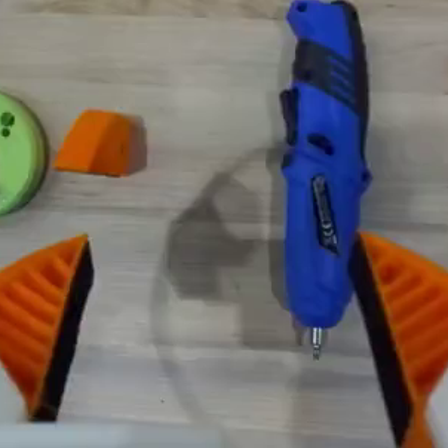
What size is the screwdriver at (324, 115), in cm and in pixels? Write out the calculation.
True span ≈ 20.1 cm
Endpoints: (323, 0), (328, 328)
Span in the image = √((328 − 323)² + (328 − 0)²) = 328 px
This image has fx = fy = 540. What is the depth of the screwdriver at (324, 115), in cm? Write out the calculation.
Depth = focal length × true span / span in the image = 540 × 20.1 / 328 = 33.1 cm
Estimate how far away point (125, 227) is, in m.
0.382
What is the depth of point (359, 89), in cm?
33.2
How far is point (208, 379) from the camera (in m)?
0.385
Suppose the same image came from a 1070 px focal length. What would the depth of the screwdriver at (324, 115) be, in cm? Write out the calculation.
Depth = focal length × true span / span in the image = 1070 × 20.1 / 328 = 65.6 cm
